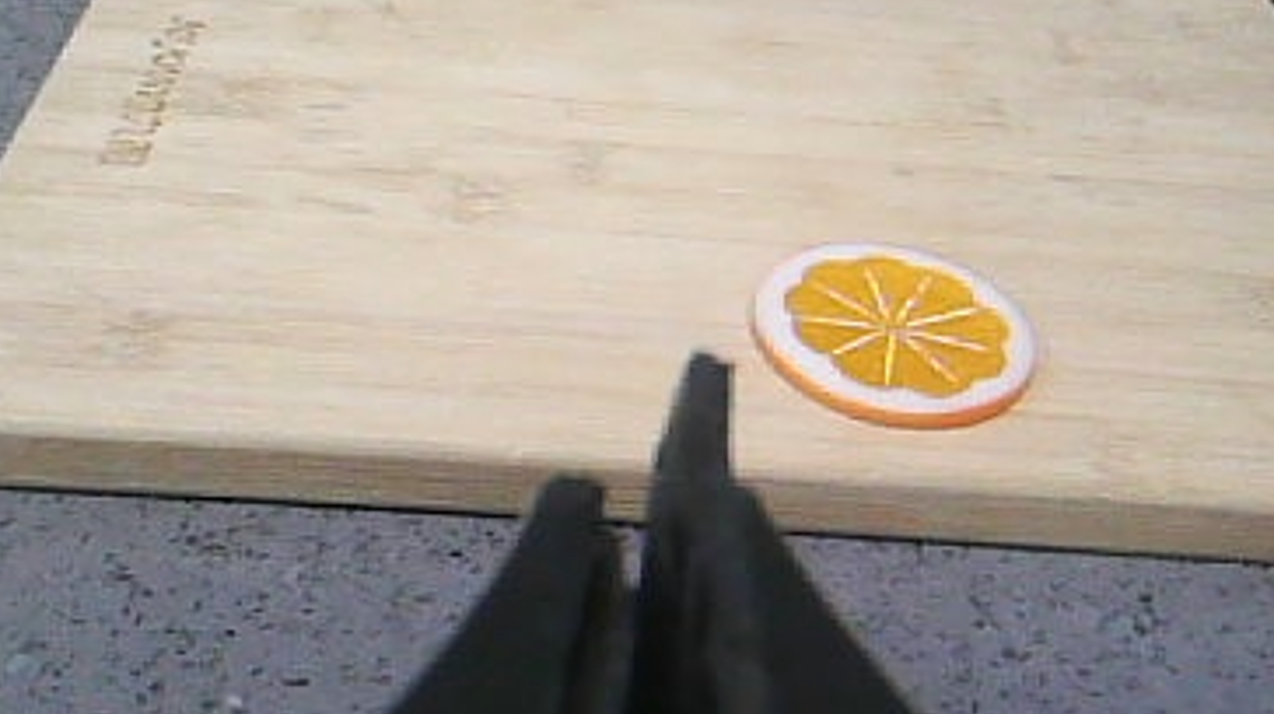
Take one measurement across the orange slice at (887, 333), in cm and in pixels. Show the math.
Real span ≈ 5.8 cm
Edges: (754, 300), (1032, 369)
Span in the image = √((1032 − 754)² + (369 − 300)²) = 286 px
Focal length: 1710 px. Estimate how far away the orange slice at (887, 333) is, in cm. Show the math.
Depth = focal length × real span / span in the image = 1710 × 5.8 / 286 = 34.7 cm
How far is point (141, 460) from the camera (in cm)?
31.7
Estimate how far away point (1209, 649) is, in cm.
31.4
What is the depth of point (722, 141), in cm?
41.4
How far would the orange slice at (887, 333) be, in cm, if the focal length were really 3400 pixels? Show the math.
Depth = focal length × real span / span in the image = 3400 × 5.8 / 286 = 69.0 cm
